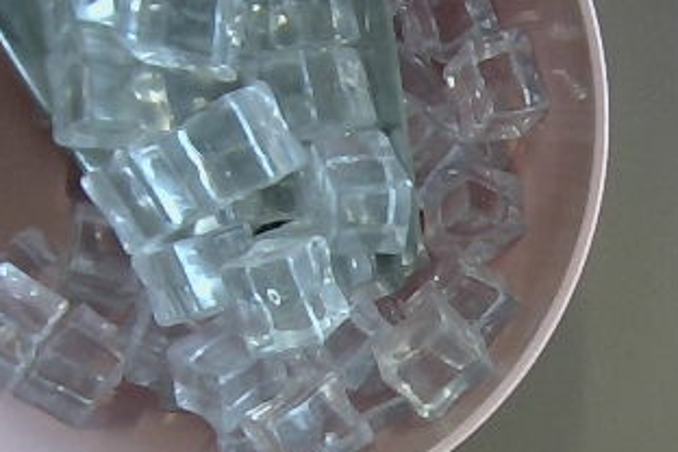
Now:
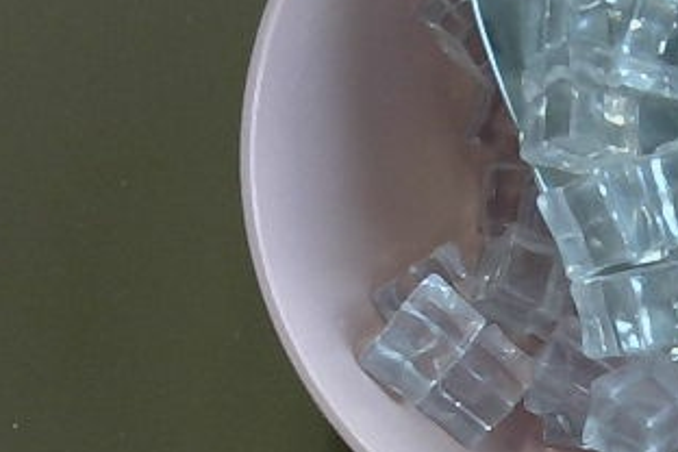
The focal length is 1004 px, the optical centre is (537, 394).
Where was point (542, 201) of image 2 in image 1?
[86, 181]
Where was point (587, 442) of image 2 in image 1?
[184, 405]
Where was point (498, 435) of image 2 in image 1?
[108, 409]
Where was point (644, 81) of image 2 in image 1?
[163, 58]
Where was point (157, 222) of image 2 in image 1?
out of view
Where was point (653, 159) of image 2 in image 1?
[179, 132]
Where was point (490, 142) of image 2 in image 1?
hidden
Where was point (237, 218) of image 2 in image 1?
out of view
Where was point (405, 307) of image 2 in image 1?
out of view
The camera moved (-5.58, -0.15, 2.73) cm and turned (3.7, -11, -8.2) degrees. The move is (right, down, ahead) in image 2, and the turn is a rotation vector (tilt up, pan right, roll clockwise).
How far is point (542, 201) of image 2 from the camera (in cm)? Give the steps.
Match in image 1: (86, 181)
Lens distortion: small
With the camera's turn undone = (86, 181) rotated by (-3.7, 11, 8.2) degrees = (332, 214)
Disparity in x = 332 - 542 = -210 px
Pixels from centre = 332 - 537 = -205 px
Depth = (focal length · move right - pixels from centre · move ahead) / disparity = (1004 · (-5.58) - (-205) · 2.73) / (-210) = (-5602.32 - (-559.65)) / (-210) = -5042.67 / (-210) = 24.0 cm
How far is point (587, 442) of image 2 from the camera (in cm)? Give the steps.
Match in image 1: (184, 405)
Lens distortion: small
With the camera's turn undone = (184, 405) rotated by (-3.7, 11, 8.2) degrees = (386, 433)
Disparity in x = 386 - 587 = -201 px
Pixels from centre = 386 - 537 = -151 px
Depth = (focal length · move right - pixels from centre · move ahead) / disparity = (1004 · (-5.58) - (-151) · 2.73) / (-201) = (-5602.32 - (-412.23)) / (-201) = -5190.09 / (-201) = 25.8 cm
